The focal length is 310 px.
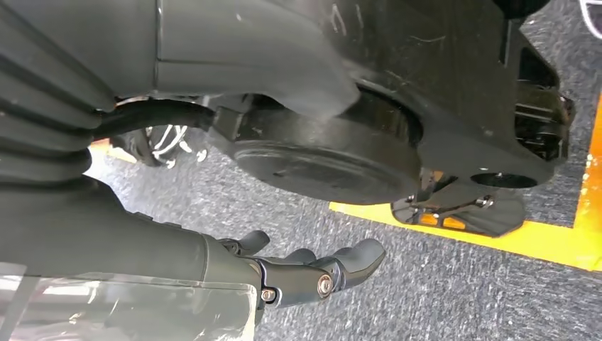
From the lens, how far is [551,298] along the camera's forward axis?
0.425 m

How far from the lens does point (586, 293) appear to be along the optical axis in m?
0.408

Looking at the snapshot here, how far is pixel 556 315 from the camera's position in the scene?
418mm

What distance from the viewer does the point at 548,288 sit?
429 mm

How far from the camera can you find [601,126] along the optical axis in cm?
42.1
